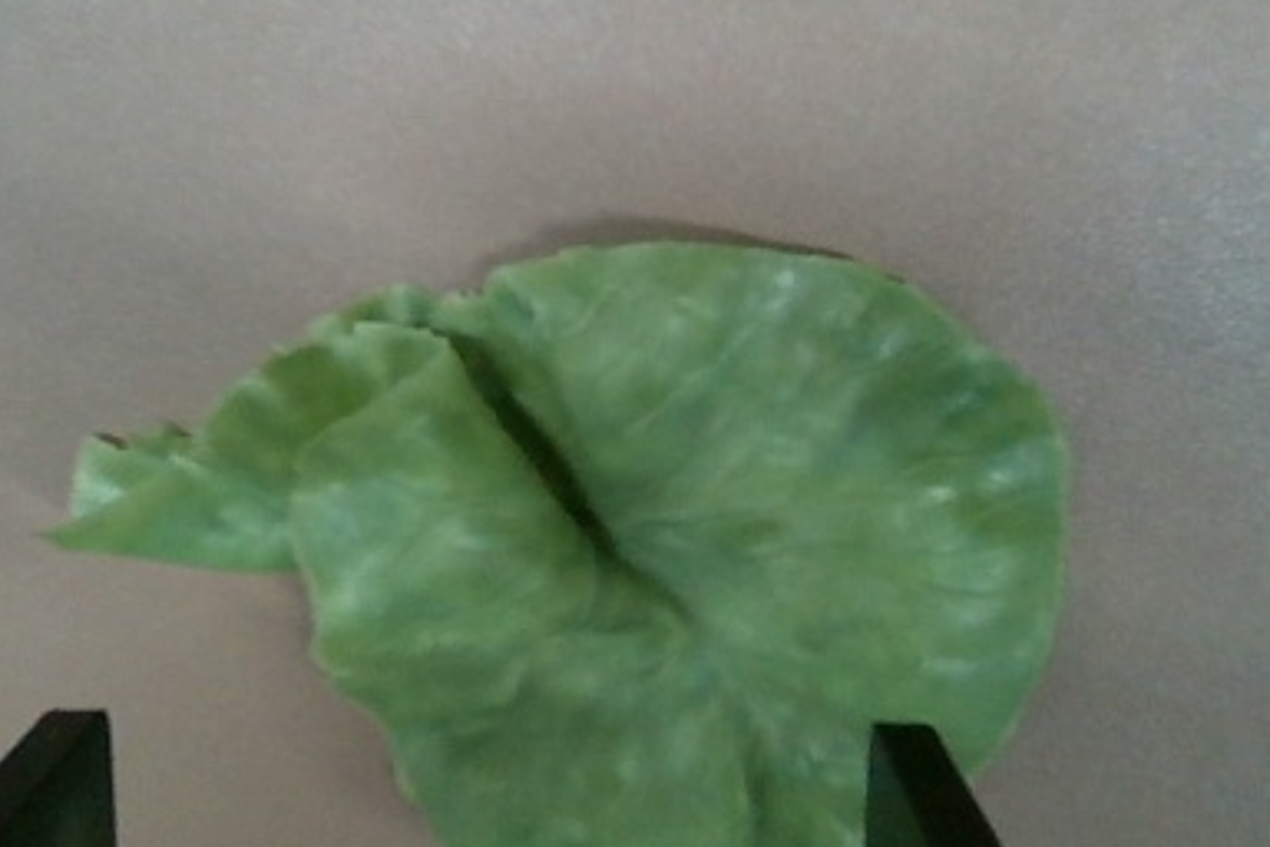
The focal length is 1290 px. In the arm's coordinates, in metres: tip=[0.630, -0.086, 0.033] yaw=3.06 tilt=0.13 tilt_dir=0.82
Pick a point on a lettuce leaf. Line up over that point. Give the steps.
Lettuce leaf: pixel (630, 550)
Where the gripper would land: (517, 683)
Gap right in the picture ≈ 0.016 m
Gap up in the picture ≈ 0.019 m
Picture right, in the arm's axes = (cos(yaw), sin(yaw)) = (cos(3.06), sin(3.06)) = (-0.997, 0.082)
Picture up, in the arm's axes = (-sin(yaw), cos(yaw)) = (-0.082, -0.997)
Move = gap right × picture right + gap up × picture up = 0.016 × (-0.997, 0.082) + 0.019 × (-0.082, -0.997) = (-0.018, -0.018) m
New position = tip + move = (0.630, -0.086) + (-0.018, -0.018) = (0.612, -0.104) m
Distance to move = √((-0.018)² + (-0.018)²) = 0.025 m
Lined up already (within 0.02 m)? 0.025 ≥ 0.02, so no
